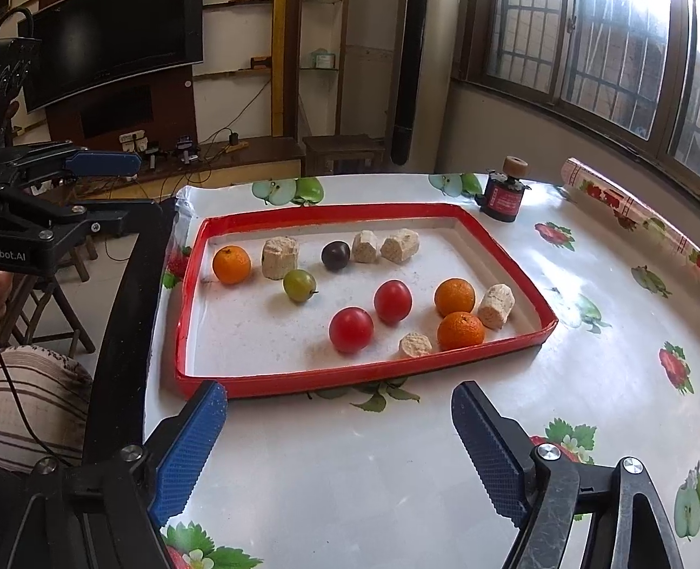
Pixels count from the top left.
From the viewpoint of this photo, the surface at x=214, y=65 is 62.6 inches away.
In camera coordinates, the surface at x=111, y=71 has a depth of 49.1 inches.
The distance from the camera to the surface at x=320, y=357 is 9.3 inches.
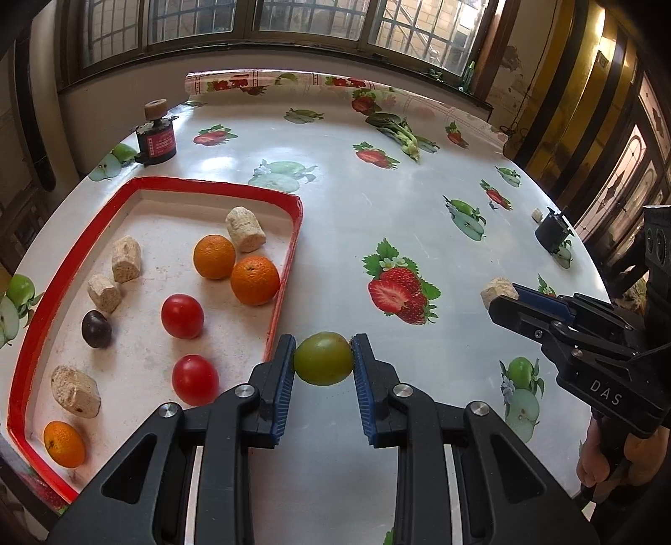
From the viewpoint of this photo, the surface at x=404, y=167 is 15.0 inches away.
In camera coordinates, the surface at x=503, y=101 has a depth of 37.0 inches.
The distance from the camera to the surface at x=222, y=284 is 7.7 inches.
